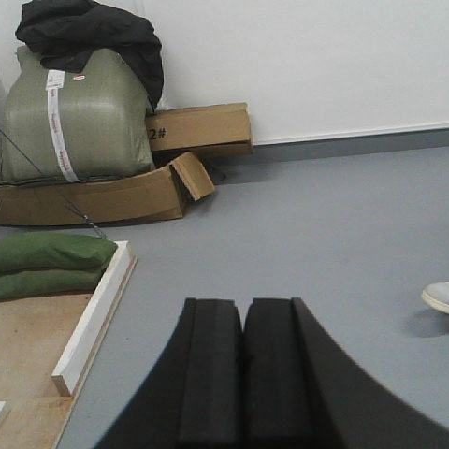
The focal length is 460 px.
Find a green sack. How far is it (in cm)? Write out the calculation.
Location: (28, 250)
Edges: (43, 231), (44, 267)
Apparent size = sqrt((44 - 43)**2 + (267 - 231)**2) = 36 px
True size ~ 13.0 cm
Depth = focal length * true size / apparent size = 460 * 13.0 / 36 = 166.1 cm
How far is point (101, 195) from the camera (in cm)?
198.0
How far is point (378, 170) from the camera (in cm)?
227.9
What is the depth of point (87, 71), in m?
1.97
